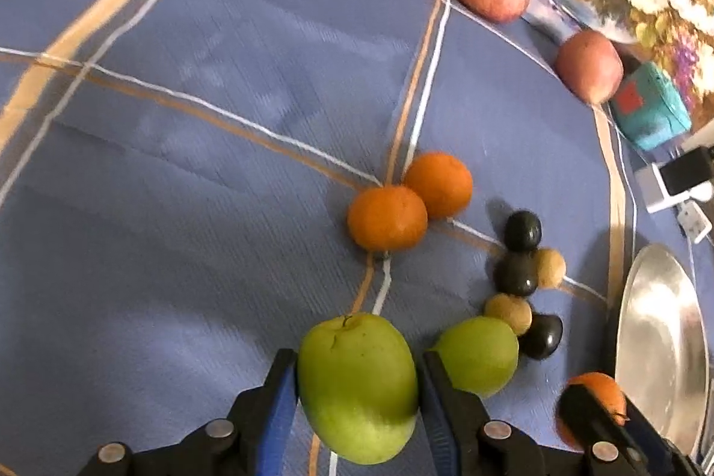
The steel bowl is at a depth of 0.26 m.
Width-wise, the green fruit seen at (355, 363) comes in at 0.04 m.
